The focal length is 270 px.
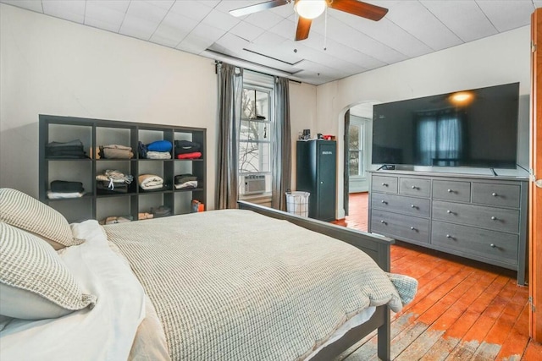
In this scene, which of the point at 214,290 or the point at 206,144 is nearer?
the point at 214,290

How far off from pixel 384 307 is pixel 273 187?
3.23m

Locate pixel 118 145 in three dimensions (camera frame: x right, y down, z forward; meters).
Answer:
(-1.64, -0.37, 2.87)

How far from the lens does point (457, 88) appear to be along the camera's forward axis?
3328 millimetres

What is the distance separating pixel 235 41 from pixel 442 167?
10.2 ft

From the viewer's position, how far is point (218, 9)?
256 centimetres

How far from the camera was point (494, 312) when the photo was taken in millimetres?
2006

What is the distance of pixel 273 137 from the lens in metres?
4.55

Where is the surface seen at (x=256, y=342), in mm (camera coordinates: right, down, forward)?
(-50, 550, 900)

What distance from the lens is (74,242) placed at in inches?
53.0

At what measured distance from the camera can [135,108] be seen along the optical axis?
10.6 ft

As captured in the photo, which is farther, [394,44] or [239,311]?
[394,44]

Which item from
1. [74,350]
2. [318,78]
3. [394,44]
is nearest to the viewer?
[74,350]

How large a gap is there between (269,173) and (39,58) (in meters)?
3.26

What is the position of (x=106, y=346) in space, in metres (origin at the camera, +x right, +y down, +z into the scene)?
(-0.42, 0.42, 0.67)

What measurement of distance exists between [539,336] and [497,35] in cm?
305

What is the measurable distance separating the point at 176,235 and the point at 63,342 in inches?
37.6

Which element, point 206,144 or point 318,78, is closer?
point 206,144

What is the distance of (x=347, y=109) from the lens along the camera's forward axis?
15.9 feet

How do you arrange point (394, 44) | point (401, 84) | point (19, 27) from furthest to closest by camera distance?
1. point (401, 84)
2. point (394, 44)
3. point (19, 27)

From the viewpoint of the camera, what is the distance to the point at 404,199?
3379 millimetres

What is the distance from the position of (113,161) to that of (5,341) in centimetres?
258

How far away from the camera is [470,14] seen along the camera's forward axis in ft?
8.62
